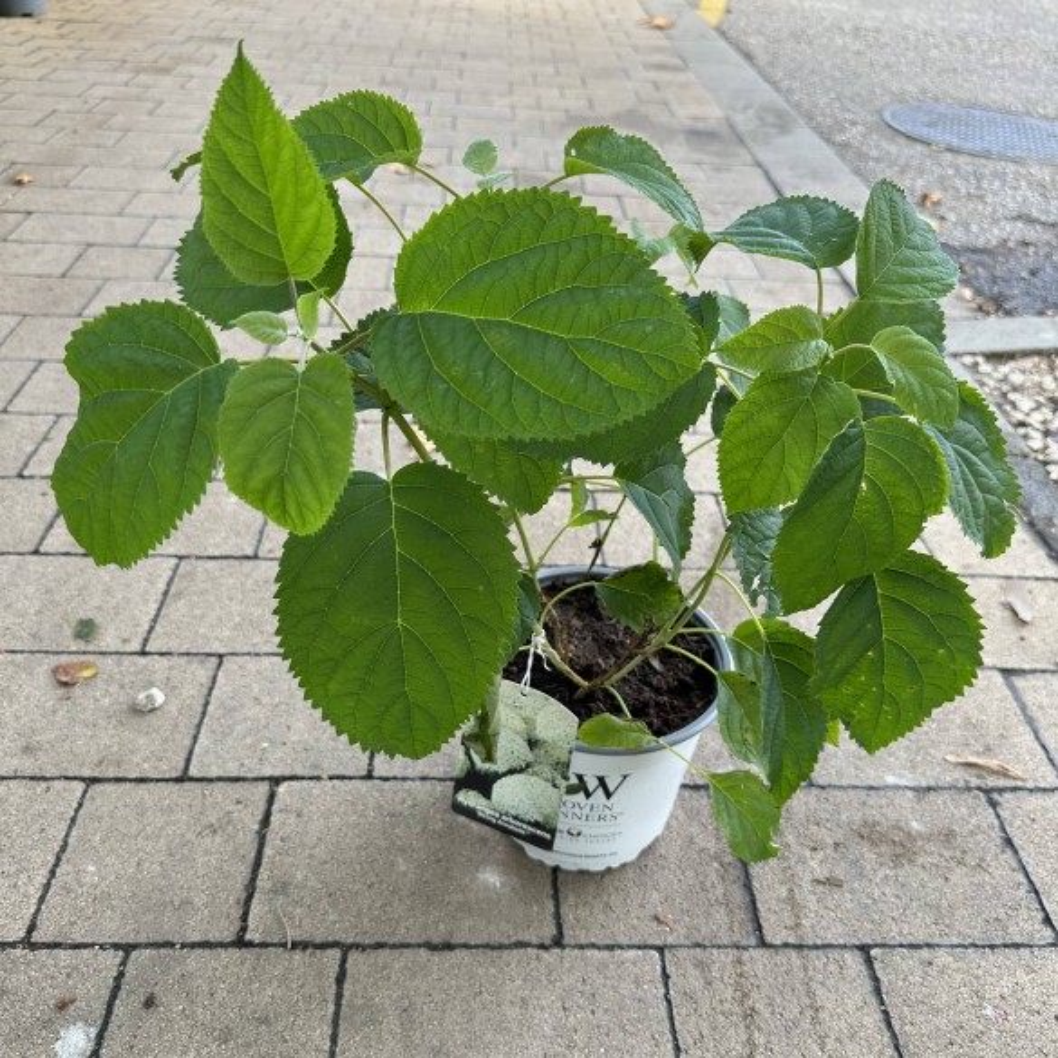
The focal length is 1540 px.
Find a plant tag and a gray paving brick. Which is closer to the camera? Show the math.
Plant tag: pixel (518, 765), depth: about 106.0 cm
Gray paving brick: pixel (395, 869), depth: about 121.9 cm
Comparison: 106.0 < 121.9
Answer: plant tag
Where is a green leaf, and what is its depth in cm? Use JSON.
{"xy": [530, 322], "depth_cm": 77.5}
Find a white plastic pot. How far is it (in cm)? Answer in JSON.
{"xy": [621, 784], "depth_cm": 111.6}
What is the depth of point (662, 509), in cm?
95.6
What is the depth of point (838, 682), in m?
0.900
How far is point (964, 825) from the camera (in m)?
1.295
